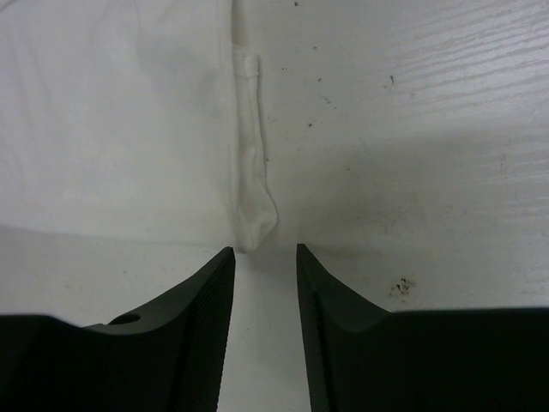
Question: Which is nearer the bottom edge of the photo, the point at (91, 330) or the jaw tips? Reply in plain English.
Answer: The point at (91, 330) is nearer the bottom of the photo than the jaw tips.

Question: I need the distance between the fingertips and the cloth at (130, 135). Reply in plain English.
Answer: I'd put it at 0.11m.

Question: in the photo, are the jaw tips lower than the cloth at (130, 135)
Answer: Yes.

